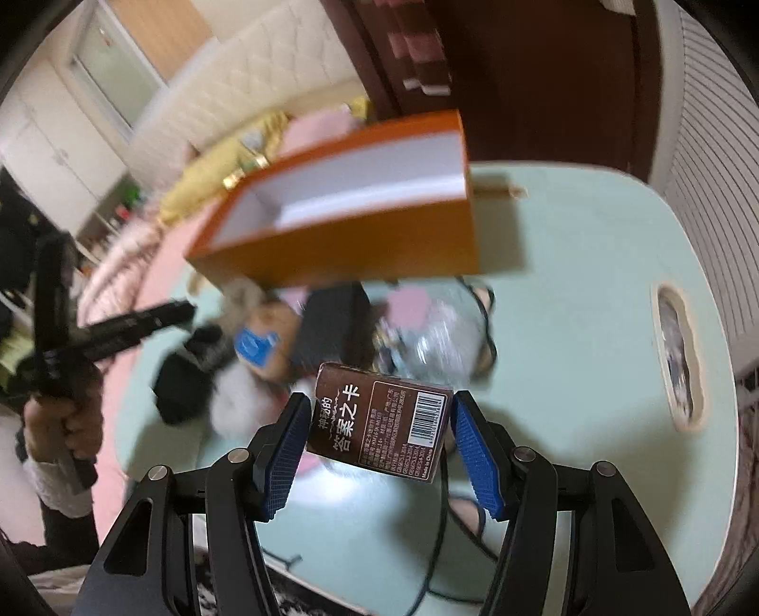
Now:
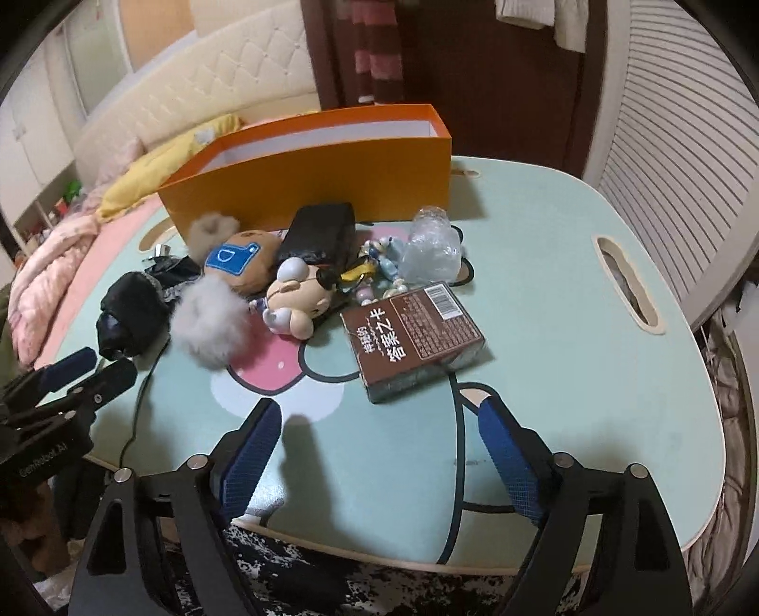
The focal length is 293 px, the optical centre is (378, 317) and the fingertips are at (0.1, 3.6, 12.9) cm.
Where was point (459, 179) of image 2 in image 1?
[502, 205]
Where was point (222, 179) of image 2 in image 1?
[240, 252]
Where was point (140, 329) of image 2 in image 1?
[186, 398]
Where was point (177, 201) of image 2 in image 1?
[204, 267]
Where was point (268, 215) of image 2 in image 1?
[295, 271]
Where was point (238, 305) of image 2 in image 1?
[260, 404]
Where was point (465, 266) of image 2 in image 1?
[488, 348]
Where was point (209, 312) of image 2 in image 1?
[238, 410]
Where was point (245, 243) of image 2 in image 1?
[264, 333]
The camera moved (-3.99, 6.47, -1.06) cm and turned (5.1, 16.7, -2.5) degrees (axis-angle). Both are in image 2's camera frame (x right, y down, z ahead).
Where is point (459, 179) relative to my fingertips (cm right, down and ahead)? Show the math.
Same point in image 1: (502, 205)
Lens distortion: too large to triangulate
Estimated depth ≈ 25.5 cm
Right of the camera ≈ 7.9 cm
Down from the camera ≈ -13.6 cm
From the fingertips = (right, down, depth) − fingertips = (7.9, -13.6, 25.5) − (0.1, 3.6, 12.9) = (7.8, -17.2, 12.6) cm
Between the fingers? no
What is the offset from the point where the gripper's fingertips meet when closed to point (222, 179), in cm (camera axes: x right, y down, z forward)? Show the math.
Same point in image 1: (240, 252)
Lens distortion: too large to triangulate
Estimated depth ≈ 18.2 cm
Right of the camera ≈ -11.9 cm
Down from the camera ≈ -10.6 cm
From the fingertips = (right, down, depth) − fingertips = (-11.9, -10.6, 18.2) − (0.1, 3.6, 12.9) = (-12.0, -14.2, 5.3) cm
Between the fingers? no
